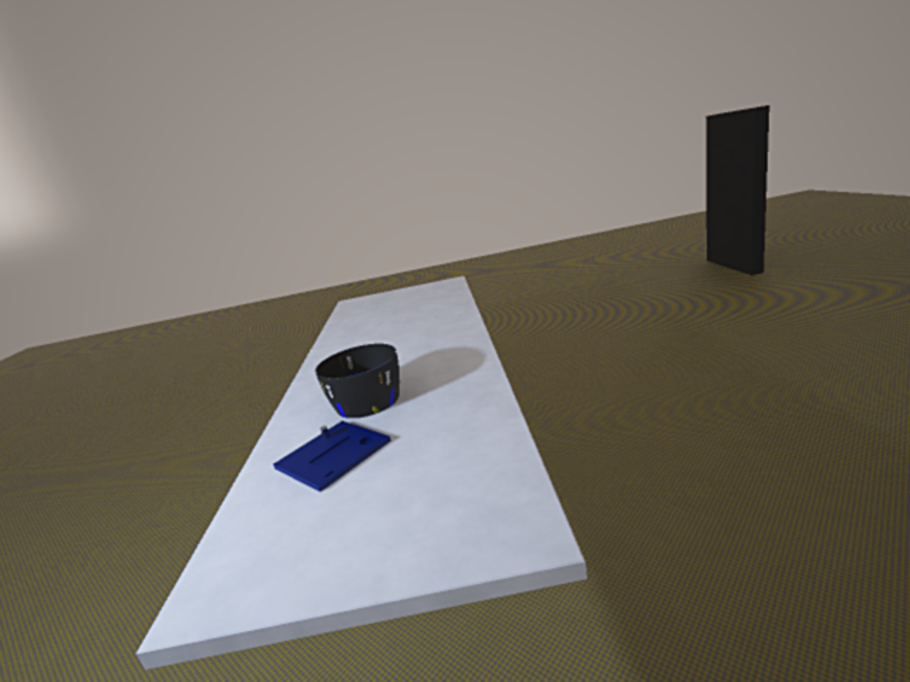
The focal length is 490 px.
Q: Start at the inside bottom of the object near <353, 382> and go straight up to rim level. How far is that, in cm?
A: 10 centimetres
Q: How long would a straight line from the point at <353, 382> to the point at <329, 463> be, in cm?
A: 17 centimetres
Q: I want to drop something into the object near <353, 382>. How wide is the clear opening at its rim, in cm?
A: 17 centimetres
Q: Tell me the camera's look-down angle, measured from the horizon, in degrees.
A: 20 degrees
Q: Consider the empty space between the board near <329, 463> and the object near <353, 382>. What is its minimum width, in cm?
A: 2 centimetres
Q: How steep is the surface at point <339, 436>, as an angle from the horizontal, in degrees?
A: 3 degrees
